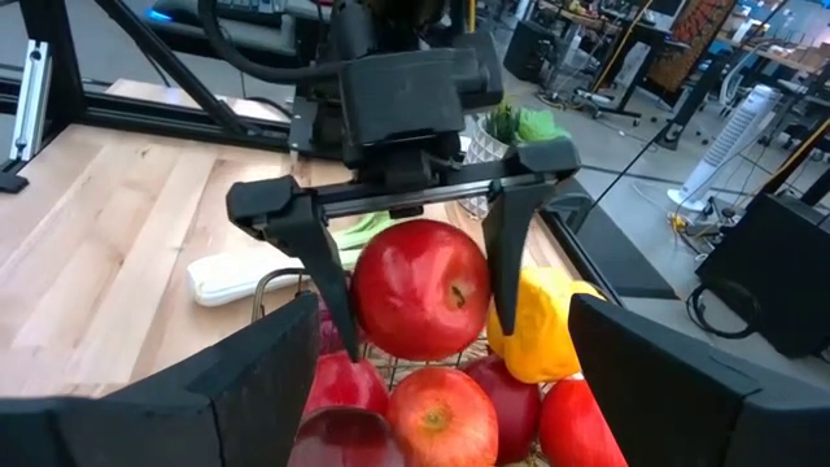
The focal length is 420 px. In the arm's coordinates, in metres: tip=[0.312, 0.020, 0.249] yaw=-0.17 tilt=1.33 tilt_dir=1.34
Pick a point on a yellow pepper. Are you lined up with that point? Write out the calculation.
Yellow pepper: at (538, 323)
Where the gripper would land if lowered straight down: below the picture
Error right in the picture ≈ 0.108 m
Error up in the picture ≈ 0.127 m
Picture right, in the arm's axes = (cos(yaw), sin(yaw)) = (cos(-0.17), sin(-0.17)) = (0.986, -0.169)
Picture up, in the arm's axes = (-sin(yaw), cos(yaw)) = (0.169, 0.986)
Move = error right * picture right + error up * picture up = 0.108 * (0.986, -0.169) + 0.127 * (0.169, 0.986) = (0.128, 0.107) m
Goal = tip + move = (0.312, 0.020) + (0.128, 0.107) = (0.440, 0.127) m
Distance to move = sqrt(0.128^2 + 0.107^2) = 0.167 m
Lined up (within 0.02 m)? 0.167 >= 0.02, so no
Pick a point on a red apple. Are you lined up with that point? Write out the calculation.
Red apple: at (418, 288)
Where the gripper would land if lowered straight down: below the picture
Error right in the picture ≈ 0.008 m
Error up in the picture ≈ 0.079 m
Picture right, in the arm's axes = (cos(yaw), sin(yaw)) = (cos(-0.17), sin(-0.17)) = (0.986, -0.169)
Picture up, in the arm's axes = (-sin(yaw), cos(yaw)) = (0.169, 0.986)
Move = error right * picture right + error up * picture up = 0.008 * (0.986, -0.169) + 0.079 * (0.169, 0.986) = (0.021, 0.077) m
Goal = tip + move = (0.312, 0.020) + (0.021, 0.077) = (0.333, 0.097) m
Distance to move = sqrt(0.021^2 + 0.077^2) = 0.080 m
Lined up (within 0.02 m)? 0.080 >= 0.02, so no
